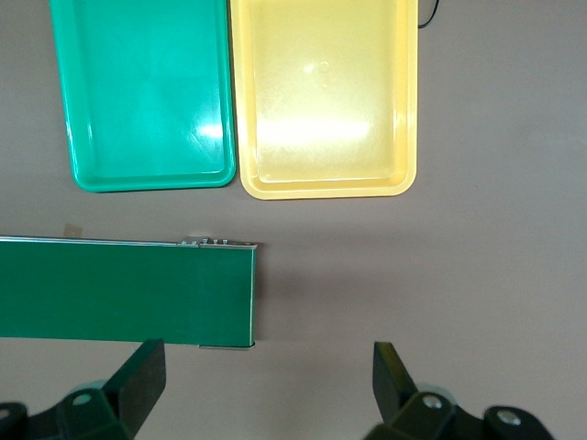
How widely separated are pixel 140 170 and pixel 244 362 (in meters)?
0.363

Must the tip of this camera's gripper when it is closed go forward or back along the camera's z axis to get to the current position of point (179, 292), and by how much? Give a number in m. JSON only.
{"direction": "forward", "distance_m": 0.354}

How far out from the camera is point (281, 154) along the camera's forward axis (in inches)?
21.96

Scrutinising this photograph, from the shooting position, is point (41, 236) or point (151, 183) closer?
point (151, 183)

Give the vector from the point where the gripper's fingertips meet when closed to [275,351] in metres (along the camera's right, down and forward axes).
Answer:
(-0.024, 0.162, 0.440)

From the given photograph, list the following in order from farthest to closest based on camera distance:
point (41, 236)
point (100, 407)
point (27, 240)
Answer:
point (41, 236) → point (27, 240) → point (100, 407)

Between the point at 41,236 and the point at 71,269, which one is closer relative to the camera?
the point at 71,269

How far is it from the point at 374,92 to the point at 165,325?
473mm

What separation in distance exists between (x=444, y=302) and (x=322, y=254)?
0.723ft

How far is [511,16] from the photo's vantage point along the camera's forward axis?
0.525m

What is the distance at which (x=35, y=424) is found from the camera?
0.101 metres

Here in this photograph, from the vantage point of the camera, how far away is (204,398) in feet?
2.025

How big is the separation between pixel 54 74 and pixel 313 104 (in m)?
0.402

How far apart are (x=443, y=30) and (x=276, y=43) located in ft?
0.826

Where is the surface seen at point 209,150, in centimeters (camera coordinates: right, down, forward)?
(-13.6, -11.1, 55.7)

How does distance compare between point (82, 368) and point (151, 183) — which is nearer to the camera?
point (151, 183)

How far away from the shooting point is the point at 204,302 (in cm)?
52.0

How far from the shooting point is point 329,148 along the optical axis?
21.89 inches

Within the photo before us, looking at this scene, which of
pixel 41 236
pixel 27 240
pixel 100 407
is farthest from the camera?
pixel 41 236

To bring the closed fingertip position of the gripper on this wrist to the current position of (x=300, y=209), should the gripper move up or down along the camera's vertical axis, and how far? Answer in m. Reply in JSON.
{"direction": "up", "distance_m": 0.079}

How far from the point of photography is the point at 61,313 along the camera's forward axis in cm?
52.2

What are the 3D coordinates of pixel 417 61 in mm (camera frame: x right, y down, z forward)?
(185, -242, 535)

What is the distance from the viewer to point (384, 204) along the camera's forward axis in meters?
0.566

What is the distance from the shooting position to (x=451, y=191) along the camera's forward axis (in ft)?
1.845

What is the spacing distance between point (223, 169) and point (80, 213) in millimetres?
247

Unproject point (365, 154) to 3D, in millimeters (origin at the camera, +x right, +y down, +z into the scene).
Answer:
(109, -105, 557)

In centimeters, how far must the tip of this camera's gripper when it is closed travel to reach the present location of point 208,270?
36.8
